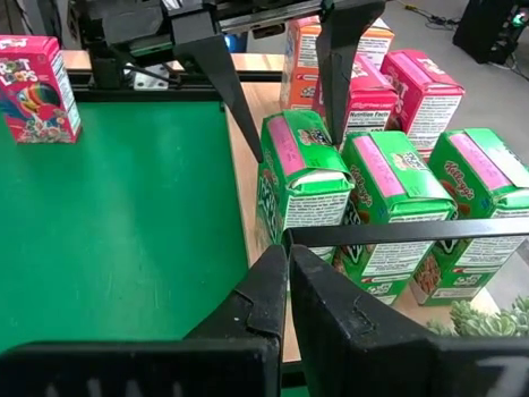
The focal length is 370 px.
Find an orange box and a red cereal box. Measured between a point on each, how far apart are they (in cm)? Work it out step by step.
Orange box: pixel (300, 69), depth ≈ 40.1 cm
Red cereal box: pixel (18, 58), depth ≈ 39.0 cm
Gap across the image ≈ 30.3 cm
Depth gap = 40.1 - 39.0 = 1.1 cm
Distance = √(gap across the image² + depth gap²) = √(30.3² + 1.1²) = 30.3 cm
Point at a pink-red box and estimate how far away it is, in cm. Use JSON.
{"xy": [373, 96], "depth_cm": 29.1}
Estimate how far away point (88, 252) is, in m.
0.356
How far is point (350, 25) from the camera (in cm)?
19.6
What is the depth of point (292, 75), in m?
0.407
